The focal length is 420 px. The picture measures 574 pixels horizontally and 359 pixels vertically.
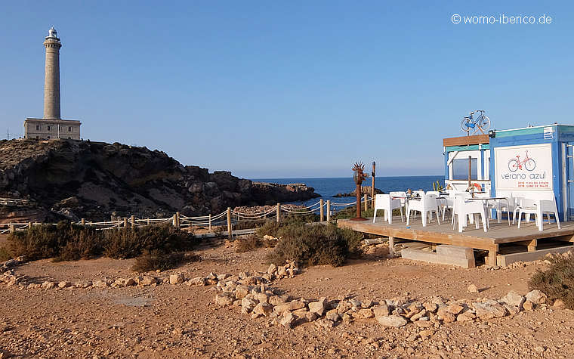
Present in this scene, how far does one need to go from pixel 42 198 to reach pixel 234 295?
3451cm

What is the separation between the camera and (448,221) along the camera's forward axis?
1088 centimetres

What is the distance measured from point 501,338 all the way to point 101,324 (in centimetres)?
469

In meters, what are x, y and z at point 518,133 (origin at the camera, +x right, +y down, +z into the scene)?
(5.73, -1.14, 10.35)

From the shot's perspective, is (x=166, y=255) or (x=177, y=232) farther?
(x=177, y=232)

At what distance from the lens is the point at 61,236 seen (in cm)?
1206

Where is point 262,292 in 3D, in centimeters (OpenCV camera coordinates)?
(-37, 170, 630)

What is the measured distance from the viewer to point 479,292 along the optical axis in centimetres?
618

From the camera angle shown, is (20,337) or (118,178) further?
(118,178)

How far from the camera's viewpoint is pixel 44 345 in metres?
4.60

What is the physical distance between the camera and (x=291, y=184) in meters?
76.8

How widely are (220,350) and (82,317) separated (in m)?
2.57

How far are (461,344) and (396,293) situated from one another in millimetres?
2222

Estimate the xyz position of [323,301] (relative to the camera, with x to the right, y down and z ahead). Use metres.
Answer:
(0.47, 1.57, 5.38)

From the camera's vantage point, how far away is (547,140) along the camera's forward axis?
9.70 m

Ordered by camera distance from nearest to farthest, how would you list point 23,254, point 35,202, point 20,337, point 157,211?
point 20,337
point 23,254
point 35,202
point 157,211

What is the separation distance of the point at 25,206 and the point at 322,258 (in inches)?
1063

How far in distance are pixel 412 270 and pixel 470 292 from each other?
170 cm

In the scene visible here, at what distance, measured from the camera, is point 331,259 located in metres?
8.55

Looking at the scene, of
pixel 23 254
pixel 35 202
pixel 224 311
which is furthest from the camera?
pixel 35 202

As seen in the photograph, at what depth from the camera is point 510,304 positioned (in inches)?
202

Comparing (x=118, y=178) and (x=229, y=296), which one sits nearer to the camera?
(x=229, y=296)

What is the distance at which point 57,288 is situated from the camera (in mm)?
7789
